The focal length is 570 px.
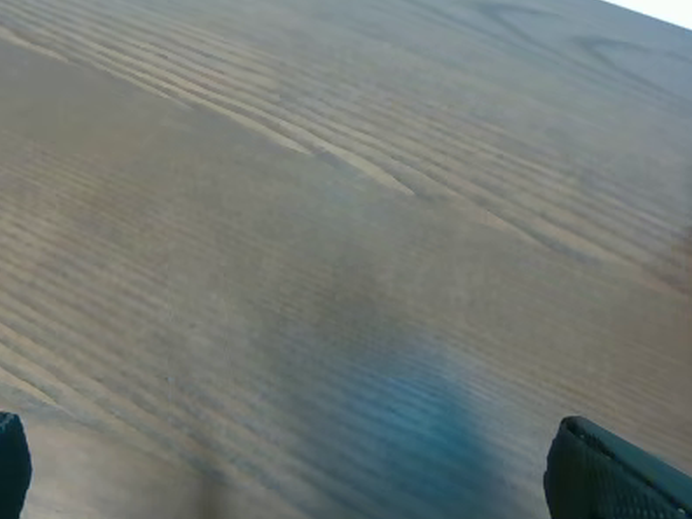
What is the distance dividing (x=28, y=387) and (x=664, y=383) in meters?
0.28

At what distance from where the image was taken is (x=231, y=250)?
26.6 centimetres

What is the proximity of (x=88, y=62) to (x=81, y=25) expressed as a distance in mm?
41

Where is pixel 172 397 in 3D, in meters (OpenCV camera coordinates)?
(-0.068, 0.054, 0.216)

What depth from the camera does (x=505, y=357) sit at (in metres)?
0.27

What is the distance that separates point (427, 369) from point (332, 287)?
56 mm

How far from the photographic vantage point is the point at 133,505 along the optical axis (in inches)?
7.47

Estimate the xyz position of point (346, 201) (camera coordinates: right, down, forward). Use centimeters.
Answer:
(0.0, -3.1, 30.4)

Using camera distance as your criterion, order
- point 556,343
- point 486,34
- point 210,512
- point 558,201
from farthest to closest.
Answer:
point 486,34 → point 558,201 → point 556,343 → point 210,512

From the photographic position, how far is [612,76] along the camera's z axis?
18.00 inches

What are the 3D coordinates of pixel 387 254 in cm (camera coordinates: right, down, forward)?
(2.0, -0.3, 28.8)

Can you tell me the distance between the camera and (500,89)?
1.341ft

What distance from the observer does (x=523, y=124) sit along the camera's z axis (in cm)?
38.7

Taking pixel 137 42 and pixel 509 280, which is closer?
pixel 509 280

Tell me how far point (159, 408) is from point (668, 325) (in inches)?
9.88

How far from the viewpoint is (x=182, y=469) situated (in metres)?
0.20

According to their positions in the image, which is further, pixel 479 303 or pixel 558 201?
pixel 558 201

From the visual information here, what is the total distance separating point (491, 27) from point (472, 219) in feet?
0.74

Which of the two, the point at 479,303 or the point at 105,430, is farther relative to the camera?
the point at 479,303

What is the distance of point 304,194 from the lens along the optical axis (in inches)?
11.80

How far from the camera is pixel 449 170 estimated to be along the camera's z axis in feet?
1.12

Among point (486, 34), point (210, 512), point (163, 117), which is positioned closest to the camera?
point (210, 512)

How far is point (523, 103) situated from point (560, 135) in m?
0.04
